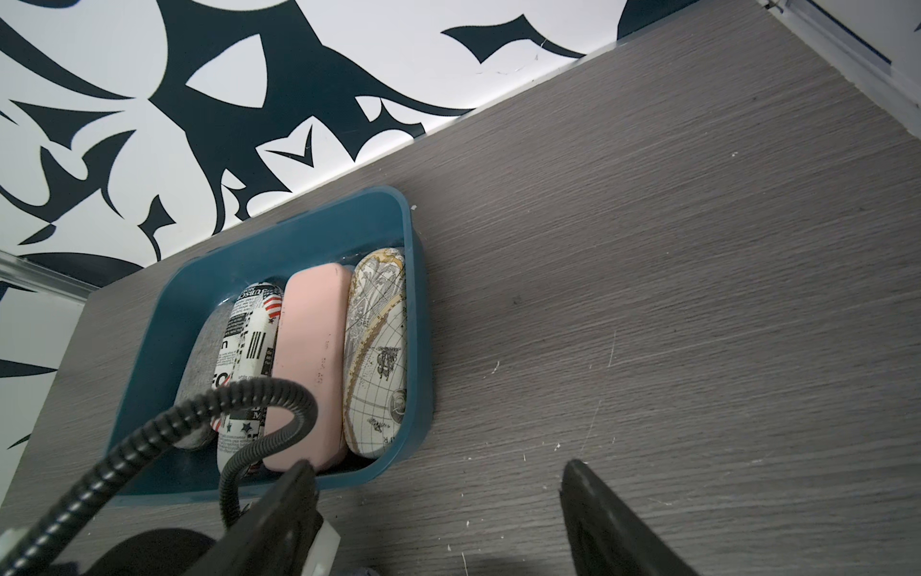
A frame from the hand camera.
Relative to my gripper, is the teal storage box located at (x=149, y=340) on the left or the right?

left

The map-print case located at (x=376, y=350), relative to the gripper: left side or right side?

left

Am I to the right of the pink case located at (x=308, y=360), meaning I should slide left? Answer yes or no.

yes

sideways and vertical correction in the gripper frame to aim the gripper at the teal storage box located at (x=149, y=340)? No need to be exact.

left by 34 cm / down by 13 cm

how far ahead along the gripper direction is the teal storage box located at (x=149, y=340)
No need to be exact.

24 cm

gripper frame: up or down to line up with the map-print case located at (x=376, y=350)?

down

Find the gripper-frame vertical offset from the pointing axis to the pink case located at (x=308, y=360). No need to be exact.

down by 8 cm

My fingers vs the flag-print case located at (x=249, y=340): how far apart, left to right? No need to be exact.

left by 18 cm

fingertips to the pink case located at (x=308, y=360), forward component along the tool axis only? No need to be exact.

16 cm

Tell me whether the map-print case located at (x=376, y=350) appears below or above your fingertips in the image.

above

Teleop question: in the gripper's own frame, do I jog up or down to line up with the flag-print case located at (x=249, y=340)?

down

